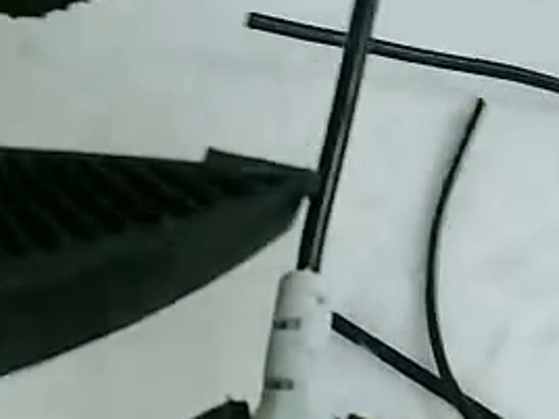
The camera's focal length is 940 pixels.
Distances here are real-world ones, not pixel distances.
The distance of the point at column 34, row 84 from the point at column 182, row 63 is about 0.052 metres.
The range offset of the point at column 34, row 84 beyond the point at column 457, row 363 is 0.047 metres.
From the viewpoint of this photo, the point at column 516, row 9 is 0.365 metres away.
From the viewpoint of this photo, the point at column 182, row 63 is 0.347 metres away.
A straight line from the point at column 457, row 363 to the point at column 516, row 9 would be 0.147 metres long.
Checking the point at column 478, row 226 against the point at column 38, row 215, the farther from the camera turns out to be the point at column 478, row 226.
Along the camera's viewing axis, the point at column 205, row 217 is 0.106 metres out.
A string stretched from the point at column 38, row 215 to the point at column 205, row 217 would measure 0.018 metres.
